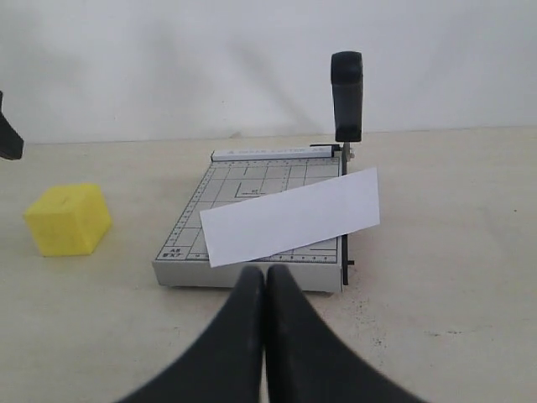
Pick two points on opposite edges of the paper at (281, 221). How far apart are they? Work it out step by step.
Actual size ≈ 18.2 cm
Edge pixels: (206, 240), (378, 197)
Apparent size = sqrt((378 - 206)^2 + (240 - 197)^2) = 177 px
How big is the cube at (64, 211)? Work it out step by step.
Actual size ≈ 8.9 cm
Edge pixels: (57, 186), (79, 255)
Apparent size = sqrt((79 - 57)^2 + (255 - 186)^2) = 72 px
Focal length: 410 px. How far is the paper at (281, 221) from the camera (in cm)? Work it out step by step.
Depth = focal length * actual size / apparent size = 410 * 18.2 / 177 = 42.2 cm
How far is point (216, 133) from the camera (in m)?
0.726
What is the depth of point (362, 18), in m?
0.578
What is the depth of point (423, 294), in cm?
36.5
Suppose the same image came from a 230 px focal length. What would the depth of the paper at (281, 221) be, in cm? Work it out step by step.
Depth = focal length * actual size / apparent size = 230 * 18.2 / 177 = 23.6 cm
